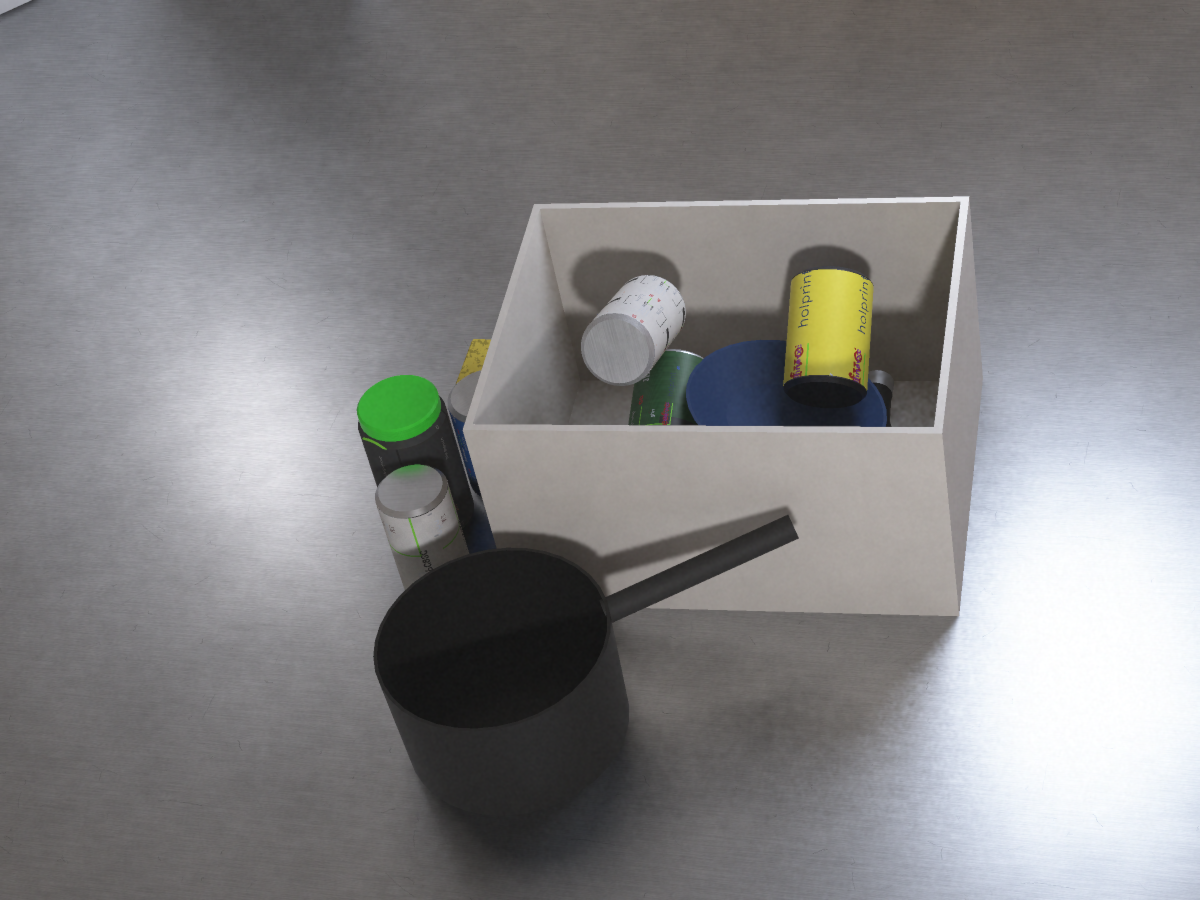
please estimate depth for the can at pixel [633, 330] Approximately 2.01 meters.
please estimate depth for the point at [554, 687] Approximately 2.04 meters.
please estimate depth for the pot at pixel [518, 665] Approximately 2.06 meters.
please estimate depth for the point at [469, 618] Approximately 2.06 meters.
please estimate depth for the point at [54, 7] Approximately 3.00 meters.
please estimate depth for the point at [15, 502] Approximately 2.33 meters.
